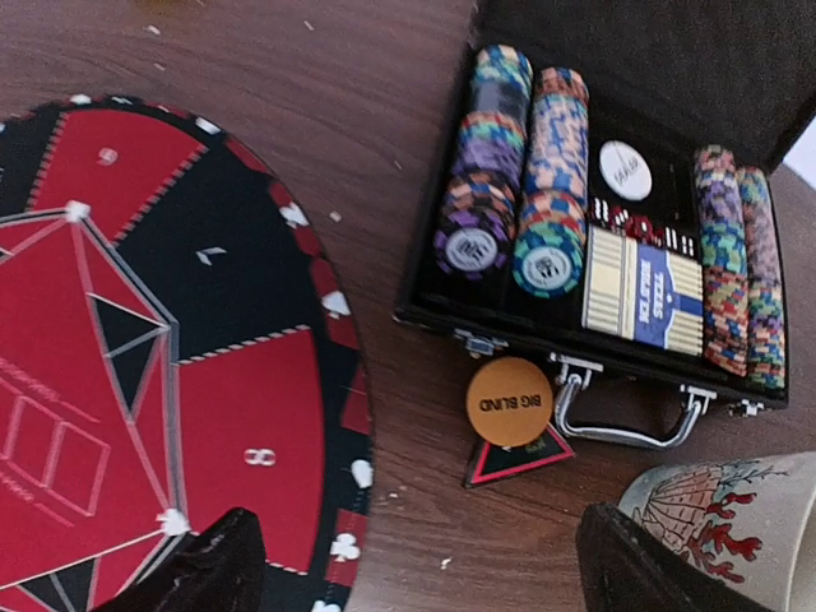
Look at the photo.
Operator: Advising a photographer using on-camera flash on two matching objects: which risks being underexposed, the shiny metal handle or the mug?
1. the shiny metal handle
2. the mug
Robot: 1
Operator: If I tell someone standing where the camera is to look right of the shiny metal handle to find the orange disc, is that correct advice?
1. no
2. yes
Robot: 1
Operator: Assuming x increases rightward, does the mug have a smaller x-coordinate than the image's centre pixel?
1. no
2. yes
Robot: 1
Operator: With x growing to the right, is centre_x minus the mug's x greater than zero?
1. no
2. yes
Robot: 1
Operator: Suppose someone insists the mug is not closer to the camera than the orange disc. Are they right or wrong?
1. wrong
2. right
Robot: 1
